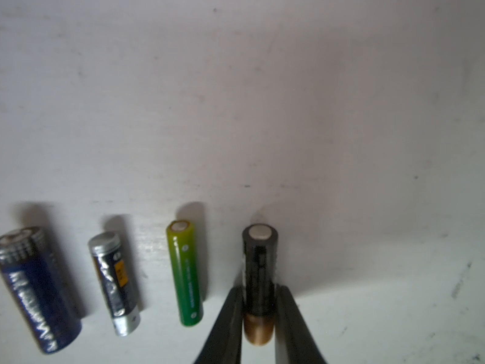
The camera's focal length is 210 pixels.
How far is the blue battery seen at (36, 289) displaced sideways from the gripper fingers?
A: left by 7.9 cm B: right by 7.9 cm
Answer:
A: left by 7.9 cm
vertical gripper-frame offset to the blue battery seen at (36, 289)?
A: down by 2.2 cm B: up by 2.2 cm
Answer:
B: up by 2.2 cm
